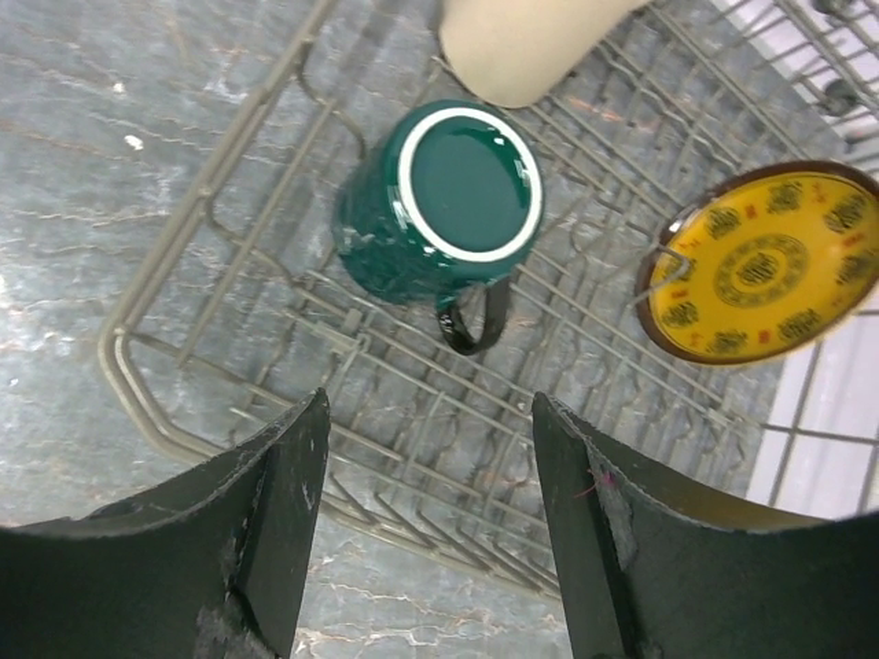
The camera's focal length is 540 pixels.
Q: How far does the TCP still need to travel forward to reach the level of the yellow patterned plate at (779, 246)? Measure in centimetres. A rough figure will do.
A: 18 cm.
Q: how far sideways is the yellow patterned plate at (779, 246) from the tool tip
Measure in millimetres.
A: Right by 221 mm.
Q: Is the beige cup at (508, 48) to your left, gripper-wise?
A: Nope.
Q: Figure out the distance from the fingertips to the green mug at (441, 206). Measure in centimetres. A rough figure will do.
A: 11 cm.
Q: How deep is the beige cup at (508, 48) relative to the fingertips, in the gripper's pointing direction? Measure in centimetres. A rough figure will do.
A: 22 cm.
